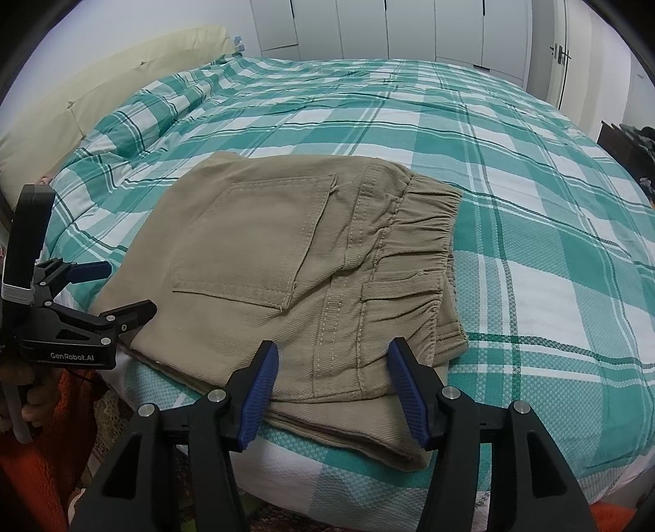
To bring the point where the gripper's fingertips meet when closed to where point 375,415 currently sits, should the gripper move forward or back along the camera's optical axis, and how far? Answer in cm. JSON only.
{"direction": "back", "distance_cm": 2.7}

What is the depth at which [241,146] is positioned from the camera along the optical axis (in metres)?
0.38

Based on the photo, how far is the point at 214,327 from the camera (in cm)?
13.7

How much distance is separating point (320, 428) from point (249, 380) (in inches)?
1.70

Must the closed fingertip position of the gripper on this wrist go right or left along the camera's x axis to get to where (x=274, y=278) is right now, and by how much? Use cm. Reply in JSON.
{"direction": "left", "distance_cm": 3.5}

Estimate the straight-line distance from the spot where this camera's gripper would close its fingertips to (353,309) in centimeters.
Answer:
2.6

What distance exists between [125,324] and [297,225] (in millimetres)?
144

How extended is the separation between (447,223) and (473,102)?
56.4cm

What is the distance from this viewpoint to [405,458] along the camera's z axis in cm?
9.2

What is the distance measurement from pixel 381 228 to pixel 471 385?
0.11 meters

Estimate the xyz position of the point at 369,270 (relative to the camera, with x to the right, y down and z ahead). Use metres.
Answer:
(0.023, -0.006, 0.149)

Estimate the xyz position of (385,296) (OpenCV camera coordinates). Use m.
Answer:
(0.030, 0.008, 0.138)

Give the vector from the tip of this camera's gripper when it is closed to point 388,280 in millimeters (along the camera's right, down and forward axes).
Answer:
(32, -37, 13)

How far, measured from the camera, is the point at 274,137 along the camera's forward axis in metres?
0.38

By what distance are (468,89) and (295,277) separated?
2.773 ft

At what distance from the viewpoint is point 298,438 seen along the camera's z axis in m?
0.10

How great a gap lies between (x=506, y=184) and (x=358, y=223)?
0.23 metres

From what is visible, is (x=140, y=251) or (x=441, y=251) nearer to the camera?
(x=441, y=251)

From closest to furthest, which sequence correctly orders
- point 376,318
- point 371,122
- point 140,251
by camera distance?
point 376,318 → point 140,251 → point 371,122

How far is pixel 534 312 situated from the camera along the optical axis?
13.9 centimetres

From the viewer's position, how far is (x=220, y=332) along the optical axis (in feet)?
0.44

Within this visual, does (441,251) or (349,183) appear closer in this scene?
(441,251)

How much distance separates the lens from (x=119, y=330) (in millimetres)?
124

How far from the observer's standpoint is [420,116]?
367 mm

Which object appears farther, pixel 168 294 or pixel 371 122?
pixel 371 122

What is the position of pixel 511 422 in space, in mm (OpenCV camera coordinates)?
(57, 45, 55)

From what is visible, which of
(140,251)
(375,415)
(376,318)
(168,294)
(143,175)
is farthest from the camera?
(143,175)
